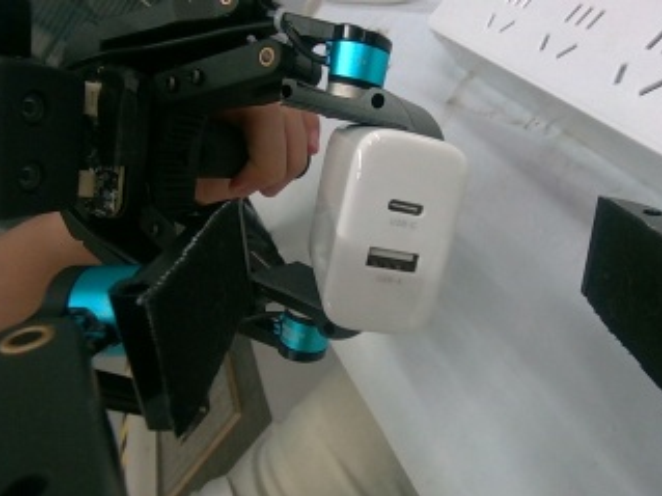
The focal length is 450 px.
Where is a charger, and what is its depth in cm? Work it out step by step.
Location: (389, 243)
Edge pixels: (358, 328), (404, 132)
Size in the image = √((404 - 358)² + (328 - 132)²) = 201 px
True size ≈ 4.7 cm
Depth = focal length × true size / size in the image = 450 × 4.7 / 201 = 10.5 cm
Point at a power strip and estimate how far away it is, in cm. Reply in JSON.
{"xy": [646, 94], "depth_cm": 13.6}
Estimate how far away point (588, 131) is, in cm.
16.2
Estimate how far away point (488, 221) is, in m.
0.197
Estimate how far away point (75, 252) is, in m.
0.246
